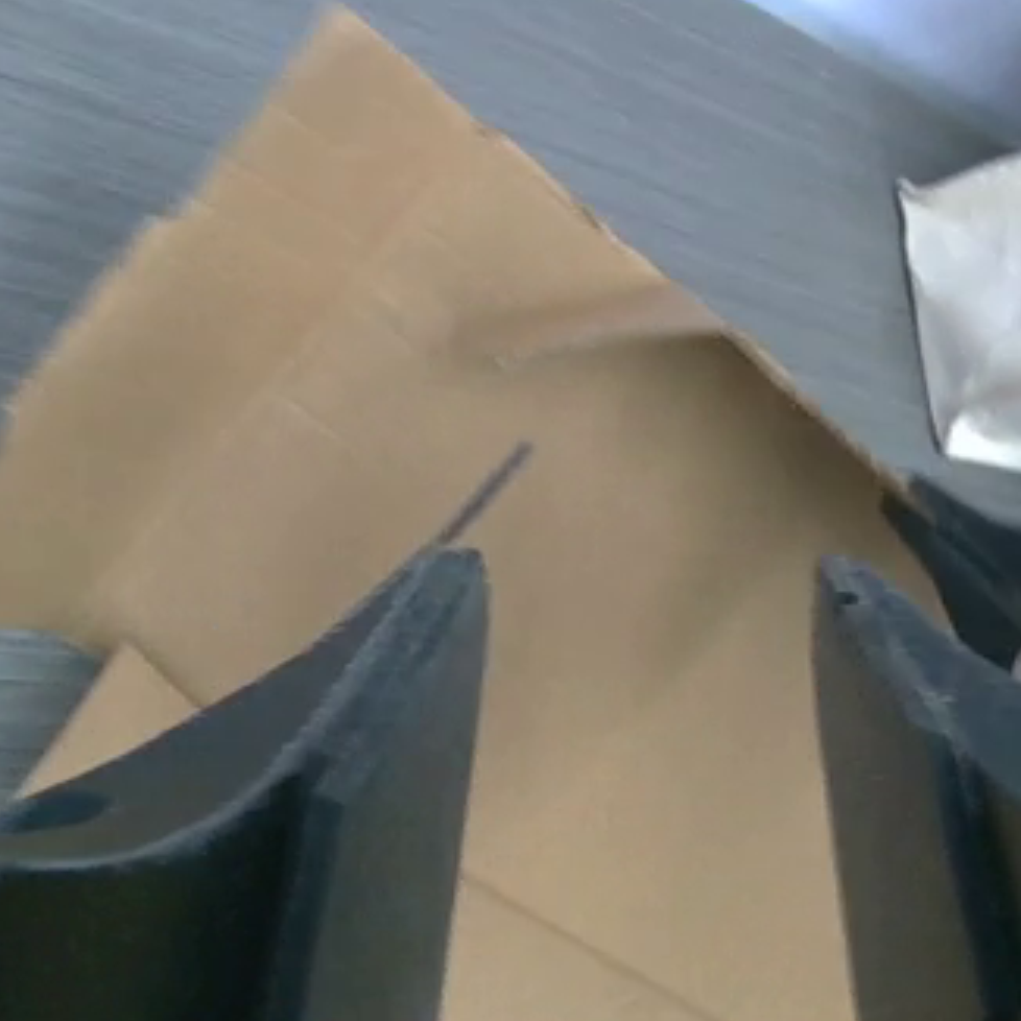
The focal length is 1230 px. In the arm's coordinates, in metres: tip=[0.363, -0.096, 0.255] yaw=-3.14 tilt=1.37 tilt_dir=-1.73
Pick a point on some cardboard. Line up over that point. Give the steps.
Cardboard: at (631, 1016)
Where the gripper would land: (72, 808)
Gap right in the picture ≈ 0.182 m
Gap up in the picture ≈ -0.049 m
Picture right, in the arm's axes = (cos(yaw), sin(yaw)) = (cos(-3.14), sin(-3.14)) = (-1.000, -0.002)
Picture up, in the arm's axes = (-sin(yaw), cos(yaw)) = (0.002, -1.000)
Move = gap right × picture right + gap up × picture up = 0.182 × (-1.000, -0.002) + (-0.049) × (0.002, -1.000) = (-0.182, 0.049) m
Goal = tip + move = (0.363, -0.096) + (-0.182, 0.049) = (0.181, -0.047) m
Length of the move = √((-0.182)² + 0.049²) = 0.188 m
Lined up before the move (within 0.02 m)? 0.188 ≥ 0.02, so no
